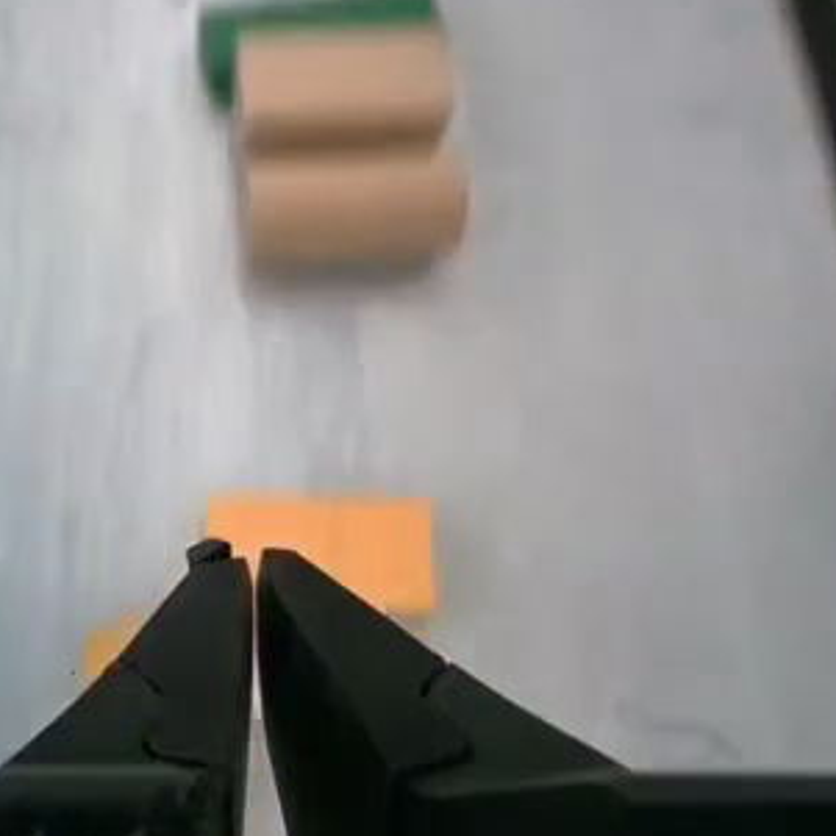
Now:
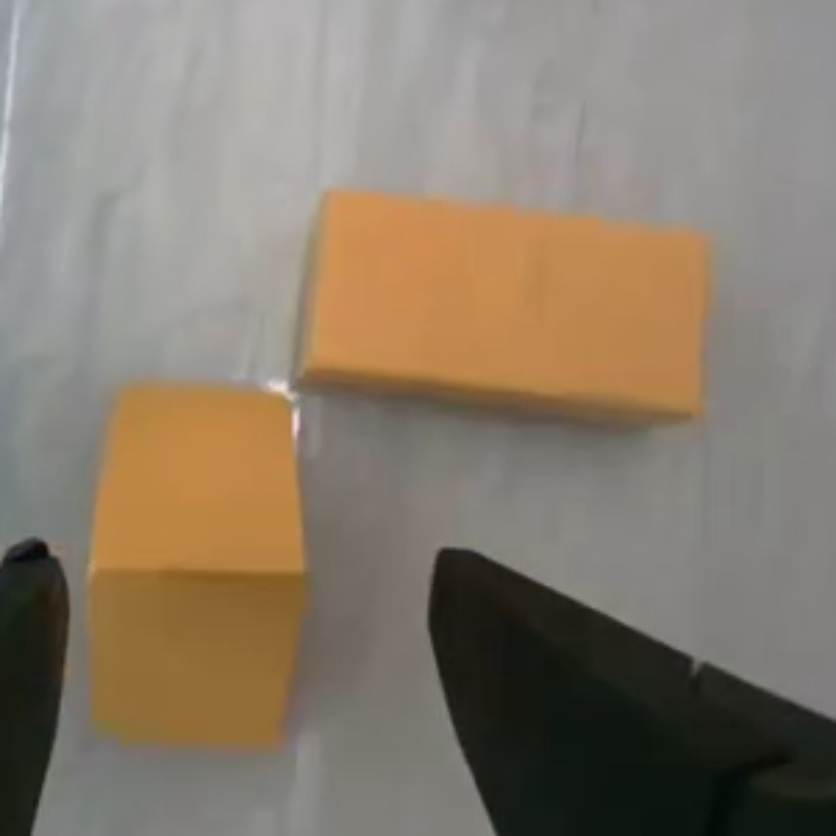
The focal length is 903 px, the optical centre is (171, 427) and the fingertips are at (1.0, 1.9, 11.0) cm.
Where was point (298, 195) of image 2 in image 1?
[191, 497]
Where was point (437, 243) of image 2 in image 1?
[274, 522]
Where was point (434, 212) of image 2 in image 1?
[274, 498]
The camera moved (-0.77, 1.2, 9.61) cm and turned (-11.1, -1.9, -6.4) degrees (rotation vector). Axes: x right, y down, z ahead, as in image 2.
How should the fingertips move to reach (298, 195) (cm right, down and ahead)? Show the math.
Same point in image 1: (191, 497)
Lens distortion: small
With the camera's turn undone = (191, 497) rotated by (11.1, 1.9, 6.4) degrees = (223, 325)
Disparity in y = 325 − 195 = 130 px
Pixels from centre = 325 − 427 = -102 px
Depth = (focal length × move down − pixels from centre × move ahead) ÷ disparity = (903 × 1.2 − (-102) × 9.61) ÷ 130 = (1083.6 − (-980.22)) ÷ 130 = 2063.82 ÷ 130 = 15.9 cm
Right of the camera = (x − centre x) × depth ÷ focal length = (298 − 171) × 15.9 ÷ 903 = 2.2 cm
Down from the camera = (y − centre y) × depth ÷ focal length = (195 − 427) × 15.9 ÷ 903 = -4.1 cm
Offset = (right, down, depth) − fingertips = (2.2, -4.1, 15.9) − (1.0, 1.9, 11.0) = (1.2, -6.0, 4.9) cm
Between the fingers? no
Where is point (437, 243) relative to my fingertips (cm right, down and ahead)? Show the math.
Same point in image 1: (274, 522)
Lens distortion: small
With the camera's turn undone = (274, 522) rotated by (11.1, 1.9, 6.4) degrees = (303, 359)
Disparity in x = 303 − 437 = -134 px
Pixels from centre = 303 − 171 = 132 px
Depth = (focal length × move right − pixels from centre × move ahead) ÷ disparity = (903 × (-0.77) − 132 × 9.61) ÷ (-134) = (-695.31 − 1268.52) ÷ (-134) = -1963.83 ÷ (-134) = 14.7 cm
Right of the camera = (x − centre x) × depth ÷ focal length = (437 − 171) × 14.7 ÷ 903 = 4.3 cm
Down from the camera = (y − centre y) × depth ÷ focal length = (243 − 427) × 14.7 ÷ 903 = -3.0 cm
Offset = (right, down, depth) − fingertips = (4.3, -3.0, 14.7) − (1.0, 1.9, 11.0) = (3.3, -4.9, 3.7) cm
Between the fingers? no
